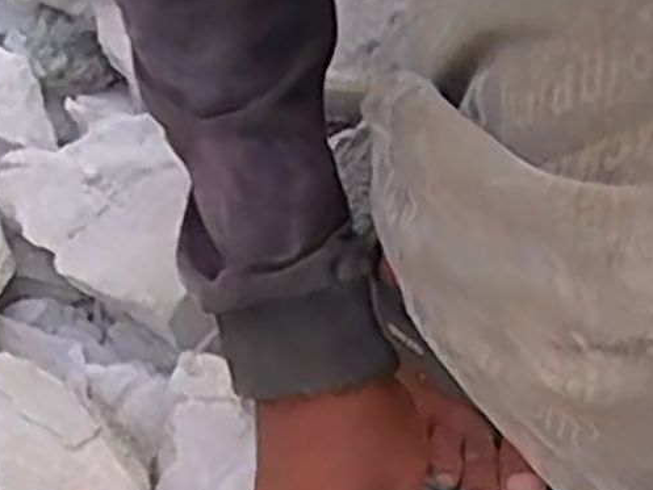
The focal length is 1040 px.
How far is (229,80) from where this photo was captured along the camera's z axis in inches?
15.62

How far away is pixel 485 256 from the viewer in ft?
0.824

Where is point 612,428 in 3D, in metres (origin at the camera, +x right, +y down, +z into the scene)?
(0.061, 0.040, 0.223)

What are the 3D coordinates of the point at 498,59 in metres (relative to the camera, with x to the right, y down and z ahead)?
(0.042, -0.045, 0.260)

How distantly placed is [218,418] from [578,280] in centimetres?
39.3

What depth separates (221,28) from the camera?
0.390 m

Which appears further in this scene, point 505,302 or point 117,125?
point 117,125

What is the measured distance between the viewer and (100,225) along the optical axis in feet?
2.199

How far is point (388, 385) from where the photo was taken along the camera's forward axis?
0.424 m

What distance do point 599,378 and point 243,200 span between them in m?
0.211

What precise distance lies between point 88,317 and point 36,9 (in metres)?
0.247

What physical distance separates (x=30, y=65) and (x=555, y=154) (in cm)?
63.5

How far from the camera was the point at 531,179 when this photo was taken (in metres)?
0.217

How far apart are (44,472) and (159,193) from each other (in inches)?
7.79

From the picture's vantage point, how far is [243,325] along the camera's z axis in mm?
410

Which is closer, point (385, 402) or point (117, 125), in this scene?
point (385, 402)

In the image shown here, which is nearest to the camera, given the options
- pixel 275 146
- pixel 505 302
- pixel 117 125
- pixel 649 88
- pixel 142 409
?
pixel 649 88

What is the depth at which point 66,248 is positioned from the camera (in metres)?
0.663

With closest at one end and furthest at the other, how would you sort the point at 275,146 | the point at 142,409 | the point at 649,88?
the point at 649,88 → the point at 275,146 → the point at 142,409

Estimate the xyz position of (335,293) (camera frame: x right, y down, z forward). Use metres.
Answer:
(0.003, 0.019, 0.410)

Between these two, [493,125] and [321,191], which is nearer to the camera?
[493,125]

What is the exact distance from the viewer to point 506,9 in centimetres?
25.4

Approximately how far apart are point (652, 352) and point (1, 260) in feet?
1.779
